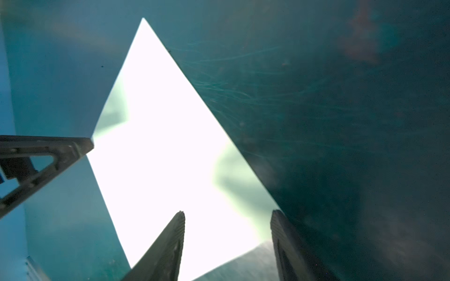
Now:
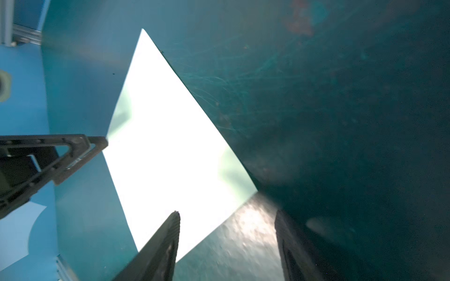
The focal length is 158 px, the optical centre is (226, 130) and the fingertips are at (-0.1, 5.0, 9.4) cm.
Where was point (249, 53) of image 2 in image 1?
[289, 71]
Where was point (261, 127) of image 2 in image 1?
[297, 160]
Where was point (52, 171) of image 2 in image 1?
[32, 188]
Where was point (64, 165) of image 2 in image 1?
[47, 179]
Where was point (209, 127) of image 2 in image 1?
[225, 143]
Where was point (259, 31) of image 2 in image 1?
[304, 47]
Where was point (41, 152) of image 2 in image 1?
[10, 163]
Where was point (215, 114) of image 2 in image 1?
[239, 135]
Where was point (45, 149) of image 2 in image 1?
[16, 159]
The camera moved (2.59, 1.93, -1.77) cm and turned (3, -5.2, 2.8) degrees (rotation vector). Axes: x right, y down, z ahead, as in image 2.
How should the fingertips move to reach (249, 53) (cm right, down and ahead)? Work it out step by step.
Same point in image 1: (289, 71)
Lens distortion: small
With the camera's turn undone = (289, 71) rotated by (-3, 5.2, -2.8) degrees = (302, 75)
Shift in x = 302 - 249 = 53 px
Pixels from centre = 302 - 226 = 76 px
Depth = (focal length * move right - pixels from centre * move ahead) / shift = (158 * 2.59 - 76 * (-1.77)) / 53 = (409.22 - (-134.52)) / 53 = 543.74 / 53 = 10.3 cm
Right of the camera ~ 1.5 cm
Down from the camera ~ -4.7 cm
From the fingertips = (right, down, depth) - fingertips = (1.5, -4.7, 10.3) - (-0.1, 5.0, 9.4) = (1.6, -9.7, 0.9) cm
Between the fingers? no
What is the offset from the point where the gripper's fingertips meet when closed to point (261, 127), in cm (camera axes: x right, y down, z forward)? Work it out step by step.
Same point in image 1: (297, 160)
Lens distortion: small
With the camera's turn undone = (297, 160) rotated by (-3, 5.2, -2.8) degrees = (318, 166)
Shift in x = 318 - 261 = 57 px
Pixels from centre = 318 - 226 = 92 px
Depth = (focal length * move right - pixels from centre * move ahead) / shift = (158 * 2.59 - 92 * (-1.77)) / 57 = (409.22 - (-162.84)) / 57 = 572.06 / 57 = 10.0 cm
Right of the camera = (x - centre x) * depth / focal length = (261 - 226) * 10.0 / 158 = 2.2 cm
Down from the camera = (y - centre y) * depth / focal length = (127 - 130) * 10.0 / 158 = -0.2 cm
From the fingertips = (right, down, depth) - fingertips = (2.2, -0.2, 10.0) - (-0.1, 5.0, 9.4) = (2.3, -5.2, 0.6) cm
Between the fingers? no
